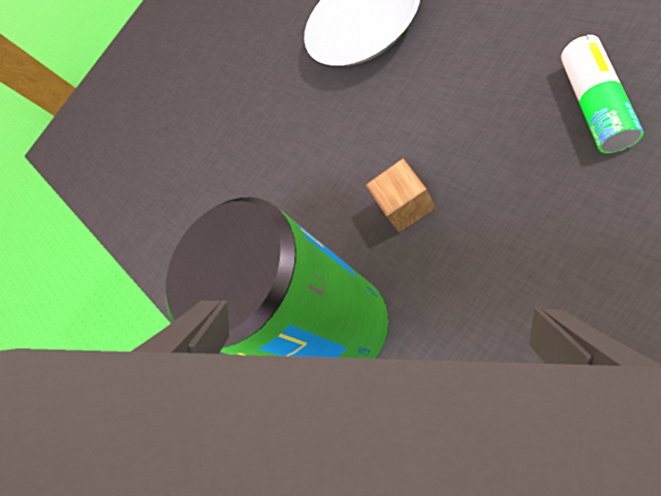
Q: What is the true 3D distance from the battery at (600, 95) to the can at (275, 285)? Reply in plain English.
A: Straight line: 210 mm.
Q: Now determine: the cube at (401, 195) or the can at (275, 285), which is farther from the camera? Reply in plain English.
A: The cube.
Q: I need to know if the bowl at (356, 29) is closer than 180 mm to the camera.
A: No.
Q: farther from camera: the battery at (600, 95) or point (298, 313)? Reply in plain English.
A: I'd go with the battery at (600, 95).
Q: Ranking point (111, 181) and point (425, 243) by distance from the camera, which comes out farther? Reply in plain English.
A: Farther: point (111, 181)
